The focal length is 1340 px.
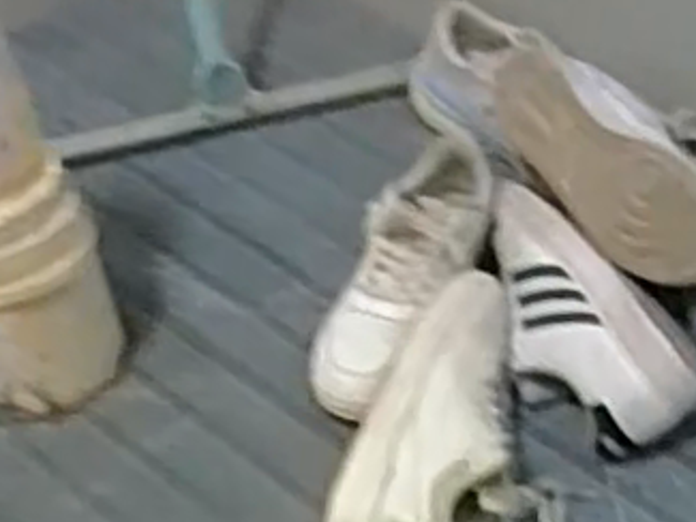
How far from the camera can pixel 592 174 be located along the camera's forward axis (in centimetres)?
99.1

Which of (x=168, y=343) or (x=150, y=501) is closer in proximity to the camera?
(x=150, y=501)

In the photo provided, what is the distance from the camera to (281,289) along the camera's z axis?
3.591 feet

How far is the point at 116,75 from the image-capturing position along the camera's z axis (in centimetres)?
130.4

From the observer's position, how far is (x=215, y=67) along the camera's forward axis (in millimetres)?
1204

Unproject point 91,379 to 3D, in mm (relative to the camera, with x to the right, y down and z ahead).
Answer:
(-186, 89, 1039)

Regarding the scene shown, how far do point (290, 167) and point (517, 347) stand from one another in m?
0.306

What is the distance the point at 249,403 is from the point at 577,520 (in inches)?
10.40

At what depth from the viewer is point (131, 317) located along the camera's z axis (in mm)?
1096

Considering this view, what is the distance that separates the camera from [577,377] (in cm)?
92.9

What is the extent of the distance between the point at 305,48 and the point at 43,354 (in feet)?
1.554

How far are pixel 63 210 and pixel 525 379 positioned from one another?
0.337 metres

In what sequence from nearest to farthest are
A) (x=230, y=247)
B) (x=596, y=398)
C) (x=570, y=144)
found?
(x=596, y=398) < (x=570, y=144) < (x=230, y=247)

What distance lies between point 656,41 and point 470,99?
0.755ft

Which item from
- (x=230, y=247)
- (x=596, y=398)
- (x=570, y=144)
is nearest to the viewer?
(x=596, y=398)

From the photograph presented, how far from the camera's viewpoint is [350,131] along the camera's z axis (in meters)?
1.206

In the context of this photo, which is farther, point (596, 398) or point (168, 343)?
point (168, 343)

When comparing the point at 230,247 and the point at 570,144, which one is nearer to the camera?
the point at 570,144

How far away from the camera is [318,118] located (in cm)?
120.9

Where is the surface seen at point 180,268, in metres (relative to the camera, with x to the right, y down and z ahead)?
(-0.130, 0.007, 1.115)

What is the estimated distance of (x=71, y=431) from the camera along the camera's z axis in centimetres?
100.7

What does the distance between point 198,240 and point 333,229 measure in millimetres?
109

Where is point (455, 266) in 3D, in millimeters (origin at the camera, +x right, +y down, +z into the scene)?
(79, 4, 990)
